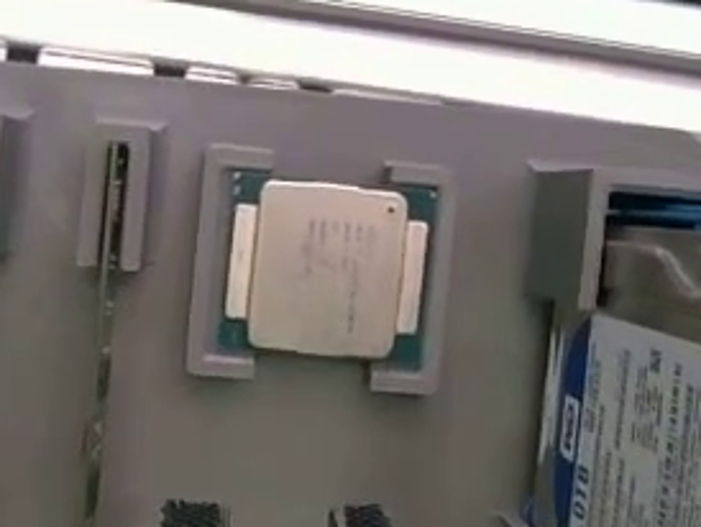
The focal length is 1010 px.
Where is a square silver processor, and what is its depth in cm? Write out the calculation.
Position in the image: (328, 251)
Opposite edges: (319, 353), (335, 185)
Apparent size = √((335 − 319)² + (353 − 185)²) = 169 px
True size ≈ 4.2 cm
Distance from the camera = focal length × true size ÷ apparent size = 1010 × 4.2 ÷ 169 = 25.1 cm
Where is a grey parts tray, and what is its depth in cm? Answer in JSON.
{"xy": [277, 436], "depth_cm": 26.8}
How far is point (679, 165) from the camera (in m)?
0.271
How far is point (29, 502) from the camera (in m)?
0.265
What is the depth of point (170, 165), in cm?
26.5
